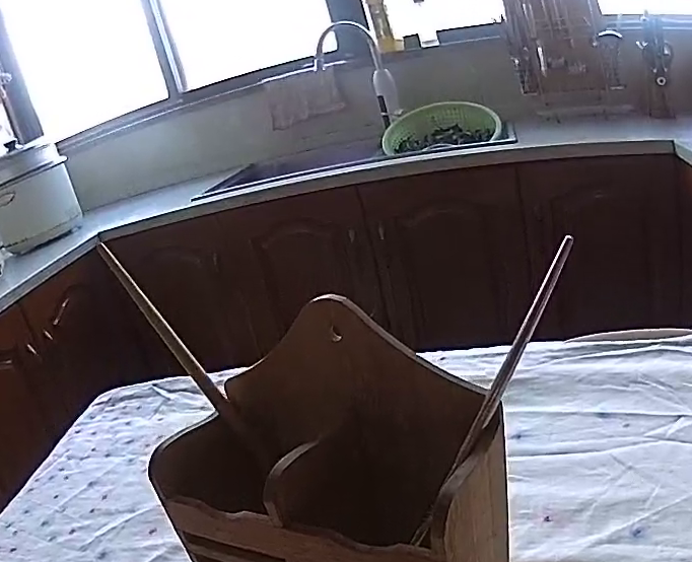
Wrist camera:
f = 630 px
Question: From where the camera stands, is the spot at pixel (314, 34) or the spot at pixel (283, 388) closer?
Answer: The spot at pixel (283, 388).

Question: Along the viewing direction, how far away is the spot at pixel (660, 202)?
Answer: 1.25 m.

Question: quick q: the spot at pixel (672, 135) farther from cam than the spot at pixel (148, 176)?
Answer: No.

